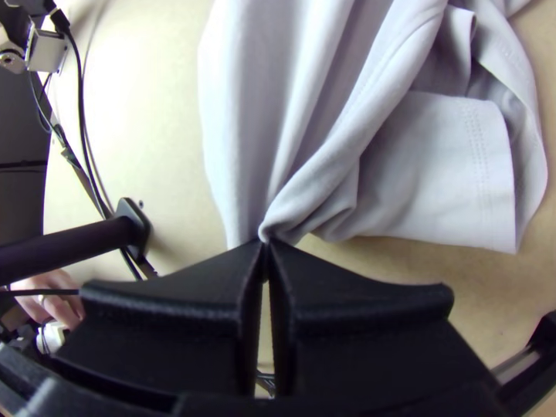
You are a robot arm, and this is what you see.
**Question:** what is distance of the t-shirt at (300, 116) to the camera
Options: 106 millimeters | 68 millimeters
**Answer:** 106 millimeters

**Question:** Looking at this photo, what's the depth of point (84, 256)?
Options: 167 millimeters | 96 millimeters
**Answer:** 167 millimeters

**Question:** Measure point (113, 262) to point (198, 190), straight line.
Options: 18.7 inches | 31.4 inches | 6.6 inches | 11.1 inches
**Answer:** 6.6 inches

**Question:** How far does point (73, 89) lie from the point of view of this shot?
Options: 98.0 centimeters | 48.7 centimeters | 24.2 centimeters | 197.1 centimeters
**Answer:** 24.2 centimeters

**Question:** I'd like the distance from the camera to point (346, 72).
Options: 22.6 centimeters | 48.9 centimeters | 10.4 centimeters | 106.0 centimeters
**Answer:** 10.4 centimeters

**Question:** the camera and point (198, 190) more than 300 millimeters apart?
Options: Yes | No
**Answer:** No

